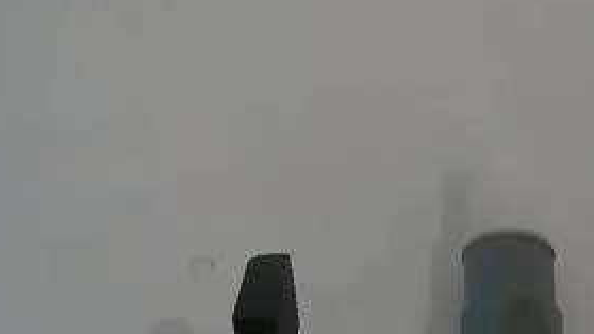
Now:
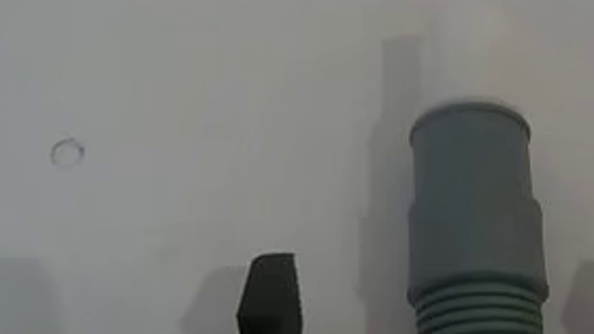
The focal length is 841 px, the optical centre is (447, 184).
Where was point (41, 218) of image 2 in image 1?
[188, 320]
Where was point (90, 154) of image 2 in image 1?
[223, 272]
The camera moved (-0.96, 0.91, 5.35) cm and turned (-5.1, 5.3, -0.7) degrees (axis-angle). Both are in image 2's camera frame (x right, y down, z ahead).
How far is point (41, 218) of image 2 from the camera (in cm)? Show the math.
In image 1: (188, 320)
Lens distortion: small
Without the rotation = (188, 320) rotated by (5.1, -5.3, 0.7) degrees = (102, 244)
Disparity in x = 102 − 41 = 61 px
Pixels from centre = 102 − 447 = -345 px
Depth = (focal length × move right − pixels from centre × move ahead) ÷ disparity = (841 × (-0.96) − (-345) × 5.35) ÷ 61 = (-807.36 − (-1845.75)) ÷ 61 = 1038.39 ÷ 61 = 17.0 cm
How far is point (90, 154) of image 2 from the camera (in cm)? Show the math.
In image 1: (223, 272)
Lens distortion: small
Without the rotation = (223, 272) rotated by (5.1, -5.3, 0.7) degrees = (138, 195)
Disparity in x = 138 − 90 = 48 px
Pixels from centre = 138 − 447 = -309 px
Depth = (focal length × move right − pixels from centre × move ahead) ÷ disparity = (841 × (-0.96) − (-309) × 5.35) ÷ 48 = (-807.36 − (-1653.15)) ÷ 48 = 845.79 ÷ 48 = 17.6 cm
